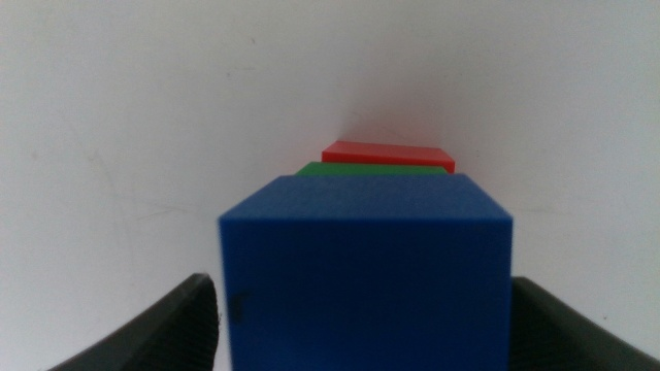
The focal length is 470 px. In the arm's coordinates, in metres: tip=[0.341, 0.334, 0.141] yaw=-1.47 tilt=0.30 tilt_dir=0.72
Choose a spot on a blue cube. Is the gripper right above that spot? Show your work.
Blue cube: at (367, 270)
Where the gripper would land: (355, 309)
Offset right in the picture ≈ 0.004 m
Offset up in the picture ≈ 0.015 m
Picture right, in the arm's axes = (cos(yaw), sin(yaw)) = (cos(-1.47), sin(-1.47)) = (0.101, -0.995)
Picture up, in the arm's axes = (-sin(yaw), cos(yaw)) = (0.995, 0.101)
Move = offset right * picture right + offset up * picture up = 0.004 * (0.101, -0.995) + 0.015 * (0.995, 0.101) = (0.015, -0.002) m
Goal = tip + move = (0.341, 0.334) + (0.015, -0.002) = (0.356, 0.332) m
Distance to move = sqrt(0.015^2 + (-0.002)^2) = 0.015 m
Lined up (within 0.02 m)? 0.015 < 0.02, so yes
